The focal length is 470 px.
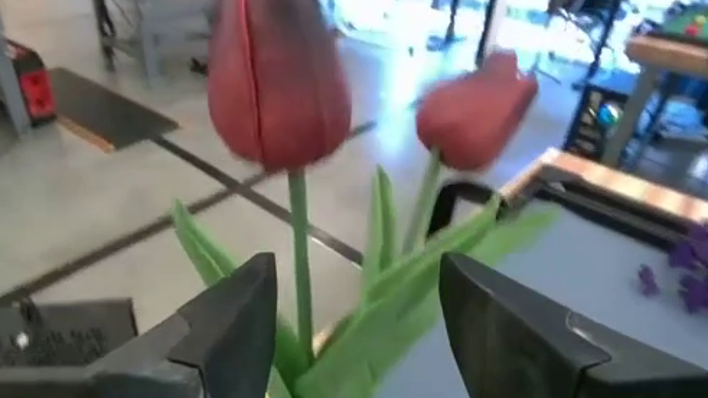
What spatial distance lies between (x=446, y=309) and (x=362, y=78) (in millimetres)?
3732

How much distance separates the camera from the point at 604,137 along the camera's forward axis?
250.9 cm

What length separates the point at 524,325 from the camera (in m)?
0.073

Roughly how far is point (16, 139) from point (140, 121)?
2.148 feet

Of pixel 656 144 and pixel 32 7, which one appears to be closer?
pixel 656 144

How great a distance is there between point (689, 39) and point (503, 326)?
6.946 feet

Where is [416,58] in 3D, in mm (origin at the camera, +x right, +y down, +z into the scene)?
(546, -1260, 4228)

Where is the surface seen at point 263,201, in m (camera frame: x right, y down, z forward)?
(-0.425, 0.010, 2.146)

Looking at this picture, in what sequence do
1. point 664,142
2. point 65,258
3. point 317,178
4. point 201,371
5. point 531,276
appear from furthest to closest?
point 664,142 → point 317,178 → point 65,258 → point 531,276 → point 201,371

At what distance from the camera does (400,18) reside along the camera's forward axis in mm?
5071

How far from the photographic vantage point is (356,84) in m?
3.576

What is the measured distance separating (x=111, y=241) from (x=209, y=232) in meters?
0.386

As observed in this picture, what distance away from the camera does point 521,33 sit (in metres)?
4.425

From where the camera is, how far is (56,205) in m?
1.939

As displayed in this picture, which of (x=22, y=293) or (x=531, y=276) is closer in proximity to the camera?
(x=531, y=276)

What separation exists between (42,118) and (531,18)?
4.014m

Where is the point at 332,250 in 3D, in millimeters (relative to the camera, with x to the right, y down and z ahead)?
(-92, 206, 1890)

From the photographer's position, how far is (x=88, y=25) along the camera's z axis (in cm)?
432.9

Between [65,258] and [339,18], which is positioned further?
[339,18]

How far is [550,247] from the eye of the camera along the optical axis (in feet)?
2.010

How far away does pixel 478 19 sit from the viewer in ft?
15.279

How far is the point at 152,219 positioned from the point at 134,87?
1.635m

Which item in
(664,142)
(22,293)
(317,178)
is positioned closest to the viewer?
(22,293)
